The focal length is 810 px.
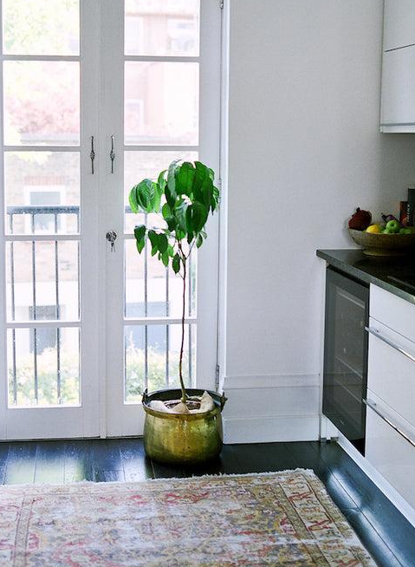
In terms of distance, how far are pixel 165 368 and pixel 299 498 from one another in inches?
38.4

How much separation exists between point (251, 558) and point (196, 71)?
2.08 m

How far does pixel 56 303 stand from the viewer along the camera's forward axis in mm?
3791

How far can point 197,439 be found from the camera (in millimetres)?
3560

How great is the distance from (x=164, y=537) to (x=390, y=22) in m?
2.37

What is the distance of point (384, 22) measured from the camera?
365cm

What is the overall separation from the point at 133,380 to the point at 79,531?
1.02 metres

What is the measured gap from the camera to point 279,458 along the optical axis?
372 cm

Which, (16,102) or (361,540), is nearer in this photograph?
(361,540)

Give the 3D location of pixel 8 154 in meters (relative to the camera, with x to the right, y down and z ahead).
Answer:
(-0.90, -0.58, 3.62)

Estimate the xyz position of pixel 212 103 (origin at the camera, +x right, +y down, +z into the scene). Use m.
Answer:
(0.02, -0.83, 3.71)

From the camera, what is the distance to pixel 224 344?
3.84m

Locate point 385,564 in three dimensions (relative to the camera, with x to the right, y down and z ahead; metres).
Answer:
(0.60, 0.94, 2.81)

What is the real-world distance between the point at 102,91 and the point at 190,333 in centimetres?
121

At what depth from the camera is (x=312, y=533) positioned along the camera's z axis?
9.83ft

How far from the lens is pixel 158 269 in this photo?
3822 mm

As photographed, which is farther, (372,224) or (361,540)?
(372,224)

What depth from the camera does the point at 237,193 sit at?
369 centimetres

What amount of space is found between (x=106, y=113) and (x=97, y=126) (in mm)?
71

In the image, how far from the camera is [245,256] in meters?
3.75

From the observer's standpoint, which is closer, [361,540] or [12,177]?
[361,540]
